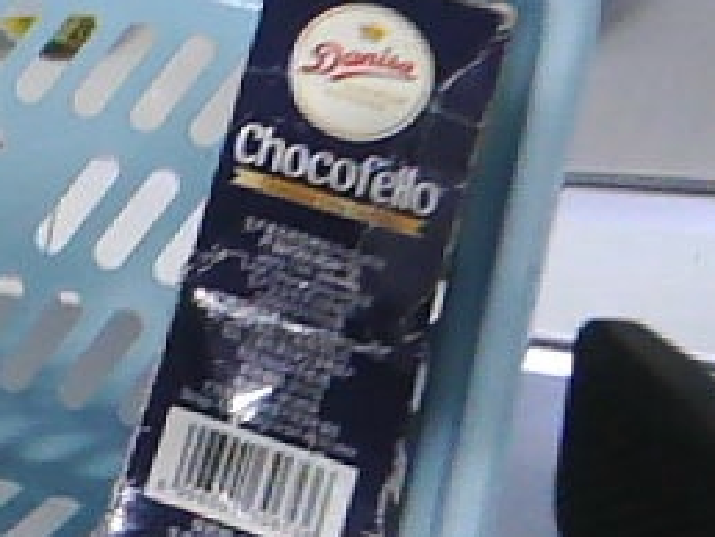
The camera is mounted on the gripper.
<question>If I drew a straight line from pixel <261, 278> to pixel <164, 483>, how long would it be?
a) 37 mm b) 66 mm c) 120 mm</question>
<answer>a)</answer>
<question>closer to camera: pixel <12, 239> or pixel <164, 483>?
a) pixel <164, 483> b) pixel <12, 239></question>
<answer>a)</answer>
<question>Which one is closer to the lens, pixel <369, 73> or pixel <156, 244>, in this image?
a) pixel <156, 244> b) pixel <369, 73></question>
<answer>b)</answer>
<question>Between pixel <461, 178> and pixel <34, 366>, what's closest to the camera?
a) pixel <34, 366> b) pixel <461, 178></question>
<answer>b)</answer>
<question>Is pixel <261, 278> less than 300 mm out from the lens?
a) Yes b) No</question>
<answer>a)</answer>
